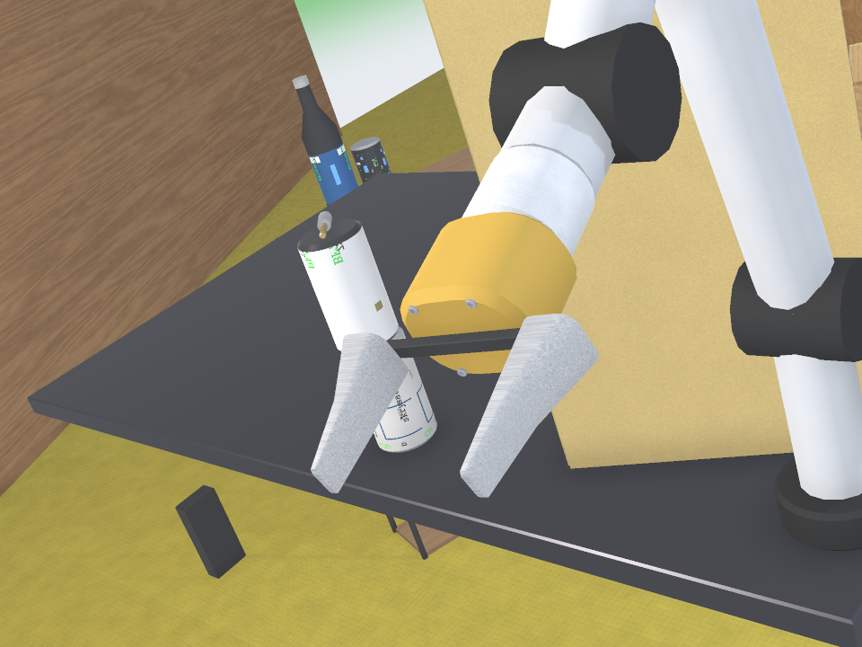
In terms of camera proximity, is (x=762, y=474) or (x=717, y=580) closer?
(x=717, y=580)

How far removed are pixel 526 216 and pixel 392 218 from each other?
1.318 meters

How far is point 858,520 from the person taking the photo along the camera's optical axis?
802 millimetres

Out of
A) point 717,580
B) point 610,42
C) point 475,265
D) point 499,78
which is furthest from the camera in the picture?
point 717,580

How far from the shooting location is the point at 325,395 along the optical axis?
1320 mm

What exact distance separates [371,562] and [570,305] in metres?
1.747

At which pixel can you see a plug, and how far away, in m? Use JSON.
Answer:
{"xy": [324, 223], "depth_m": 1.065}

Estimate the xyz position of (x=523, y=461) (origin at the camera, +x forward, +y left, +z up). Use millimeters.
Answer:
(1061, -89, -132)

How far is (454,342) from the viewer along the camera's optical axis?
507mm

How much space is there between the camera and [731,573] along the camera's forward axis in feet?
2.744

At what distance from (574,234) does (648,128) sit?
0.088 m

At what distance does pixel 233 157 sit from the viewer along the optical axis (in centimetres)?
515.0

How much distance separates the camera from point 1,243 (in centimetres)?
367.5

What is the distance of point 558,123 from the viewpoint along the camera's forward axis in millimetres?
557

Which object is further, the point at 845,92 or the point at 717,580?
the point at 717,580

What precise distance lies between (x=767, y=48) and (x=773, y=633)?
5.178 feet

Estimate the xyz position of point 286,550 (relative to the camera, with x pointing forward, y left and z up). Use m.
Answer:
(2.726, 0.355, -0.559)

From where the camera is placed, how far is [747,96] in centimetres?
65.8
